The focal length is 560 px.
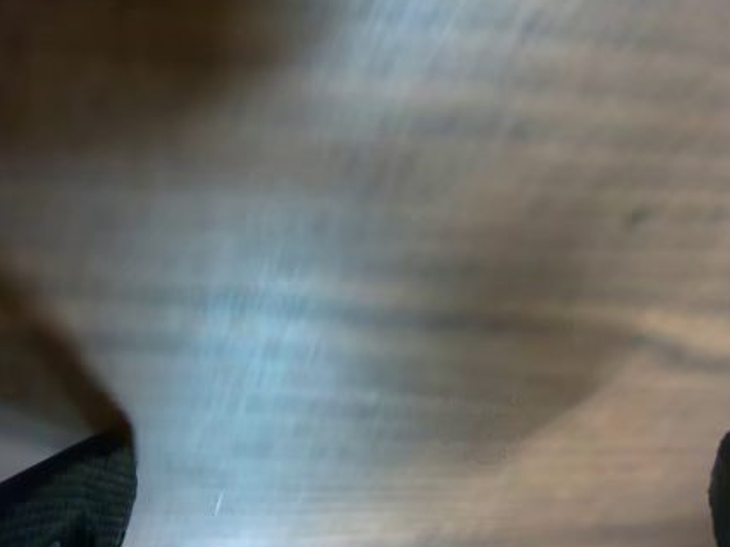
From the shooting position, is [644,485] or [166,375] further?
[644,485]

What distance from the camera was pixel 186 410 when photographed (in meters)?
0.101

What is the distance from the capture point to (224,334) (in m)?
0.093

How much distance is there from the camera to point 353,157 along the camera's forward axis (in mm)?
81

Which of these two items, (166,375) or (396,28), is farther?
(166,375)

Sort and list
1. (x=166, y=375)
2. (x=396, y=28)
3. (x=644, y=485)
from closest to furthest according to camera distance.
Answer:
(x=396, y=28) → (x=166, y=375) → (x=644, y=485)

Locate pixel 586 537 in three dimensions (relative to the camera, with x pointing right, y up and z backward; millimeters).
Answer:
(62, -75, -153)

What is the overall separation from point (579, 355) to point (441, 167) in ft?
0.177

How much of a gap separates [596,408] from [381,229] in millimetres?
71

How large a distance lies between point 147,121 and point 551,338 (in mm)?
80

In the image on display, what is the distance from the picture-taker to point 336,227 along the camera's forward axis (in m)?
0.087

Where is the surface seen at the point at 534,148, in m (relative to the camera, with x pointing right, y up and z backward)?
(0.027, 0.020, -0.086)

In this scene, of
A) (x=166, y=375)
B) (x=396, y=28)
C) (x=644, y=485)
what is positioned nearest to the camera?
(x=396, y=28)

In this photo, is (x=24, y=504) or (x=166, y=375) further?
(x=166, y=375)

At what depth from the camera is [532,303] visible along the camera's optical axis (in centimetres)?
10.2

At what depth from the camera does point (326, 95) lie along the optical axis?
7.6 centimetres

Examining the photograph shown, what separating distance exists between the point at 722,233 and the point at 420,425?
7.1cm

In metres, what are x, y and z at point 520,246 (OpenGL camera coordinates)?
(0.027, 0.005, -0.095)

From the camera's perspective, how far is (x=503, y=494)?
5.24 inches

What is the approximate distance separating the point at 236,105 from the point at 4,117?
0.027 m

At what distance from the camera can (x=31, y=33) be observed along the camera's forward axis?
6.6 centimetres

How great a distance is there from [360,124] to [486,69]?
0.020m

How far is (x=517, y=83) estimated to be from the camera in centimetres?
8.0
